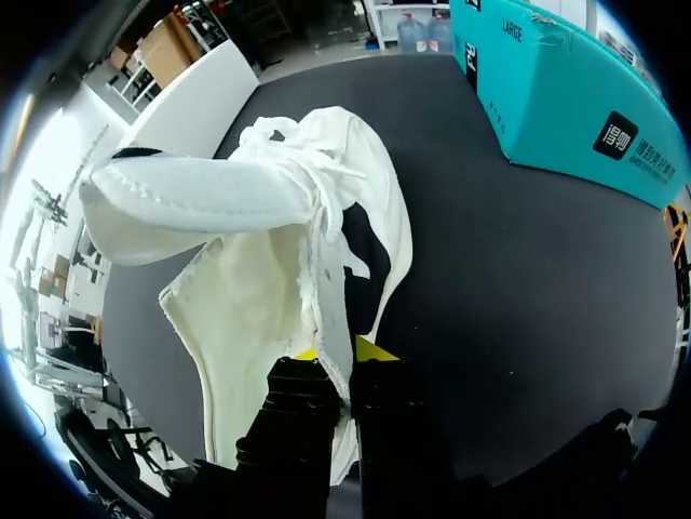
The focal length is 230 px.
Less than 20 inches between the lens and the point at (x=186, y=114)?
Yes.

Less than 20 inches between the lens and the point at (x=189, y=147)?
Yes.

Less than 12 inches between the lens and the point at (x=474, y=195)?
Yes.

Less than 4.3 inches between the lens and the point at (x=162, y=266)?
No.

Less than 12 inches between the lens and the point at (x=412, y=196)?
Yes.

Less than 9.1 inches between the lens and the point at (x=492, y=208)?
Yes.

